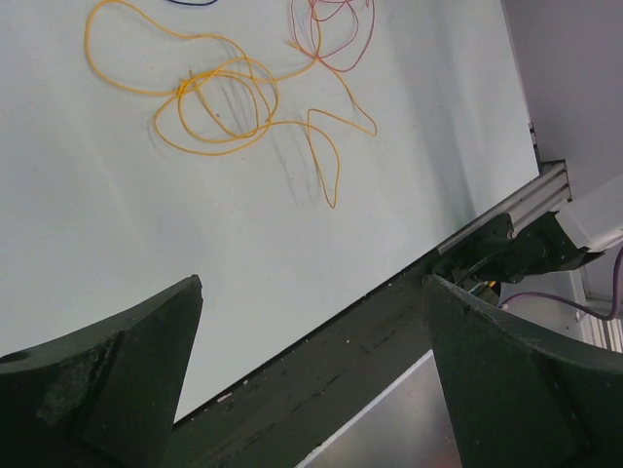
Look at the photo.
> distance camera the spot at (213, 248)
0.367 m.
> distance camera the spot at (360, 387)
0.461 m.
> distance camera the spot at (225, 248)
0.374 m.
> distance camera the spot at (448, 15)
0.541 m.
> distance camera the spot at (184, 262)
0.353 m.
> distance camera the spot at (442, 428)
0.544 m.
